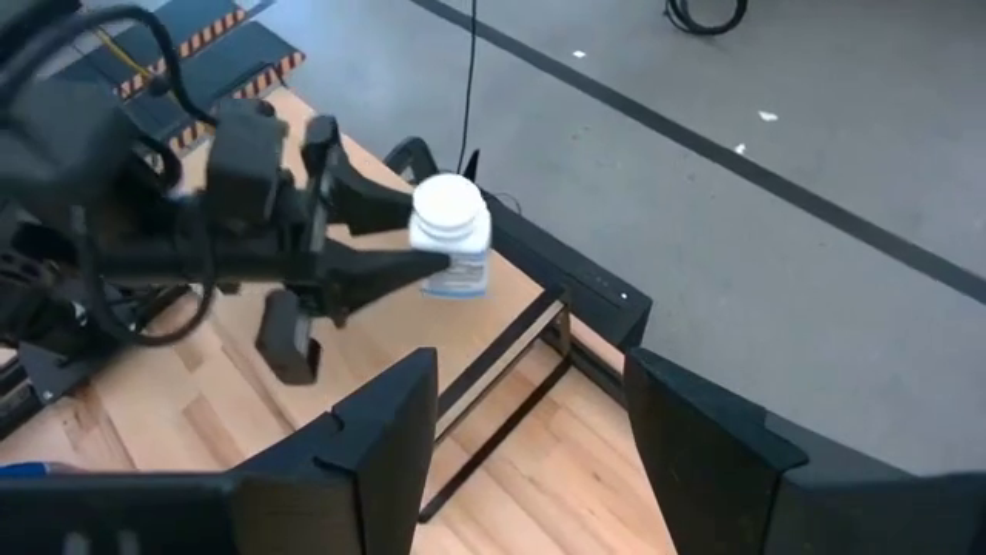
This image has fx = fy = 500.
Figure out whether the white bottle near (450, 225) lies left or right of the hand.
From what I can see, left.
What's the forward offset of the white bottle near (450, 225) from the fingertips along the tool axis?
Close to 18.8 centimetres.
